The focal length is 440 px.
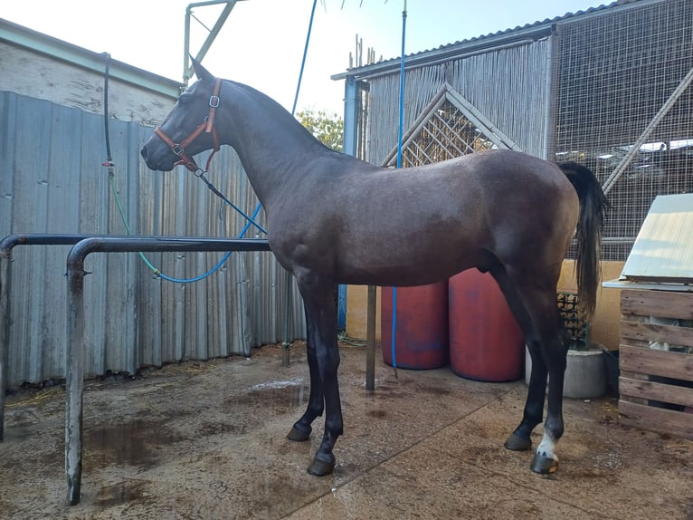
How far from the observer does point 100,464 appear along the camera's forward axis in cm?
206

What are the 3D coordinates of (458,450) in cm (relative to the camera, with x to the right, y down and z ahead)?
(58, 99, 227)

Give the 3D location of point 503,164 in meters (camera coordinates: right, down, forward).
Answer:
(0.75, -0.46, 2.09)

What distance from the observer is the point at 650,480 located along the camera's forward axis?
6.49ft

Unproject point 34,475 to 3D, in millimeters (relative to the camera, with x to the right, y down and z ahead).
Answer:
(-1390, 959, 1954)

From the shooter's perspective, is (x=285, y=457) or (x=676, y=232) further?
(x=676, y=232)

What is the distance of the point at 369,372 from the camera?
3.29m

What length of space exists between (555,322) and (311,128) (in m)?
18.1

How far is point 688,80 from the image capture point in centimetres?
346

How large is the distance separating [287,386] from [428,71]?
11.8 feet

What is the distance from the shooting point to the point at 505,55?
4.31 meters

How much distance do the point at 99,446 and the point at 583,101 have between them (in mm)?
4460

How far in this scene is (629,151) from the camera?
372 centimetres

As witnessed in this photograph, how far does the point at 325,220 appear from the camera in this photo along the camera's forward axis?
212 centimetres

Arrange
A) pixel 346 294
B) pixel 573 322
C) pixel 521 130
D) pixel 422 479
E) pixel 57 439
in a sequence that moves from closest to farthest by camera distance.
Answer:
pixel 422 479 → pixel 57 439 → pixel 573 322 → pixel 521 130 → pixel 346 294

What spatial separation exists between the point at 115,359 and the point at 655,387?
3.74 meters

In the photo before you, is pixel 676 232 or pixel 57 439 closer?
pixel 57 439

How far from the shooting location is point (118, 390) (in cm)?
321

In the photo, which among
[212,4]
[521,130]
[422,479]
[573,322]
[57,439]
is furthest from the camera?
[212,4]

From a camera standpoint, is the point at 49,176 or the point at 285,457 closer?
the point at 285,457

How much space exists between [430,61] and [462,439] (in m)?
3.93

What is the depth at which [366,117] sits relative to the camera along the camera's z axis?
528 centimetres

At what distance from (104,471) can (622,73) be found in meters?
4.65
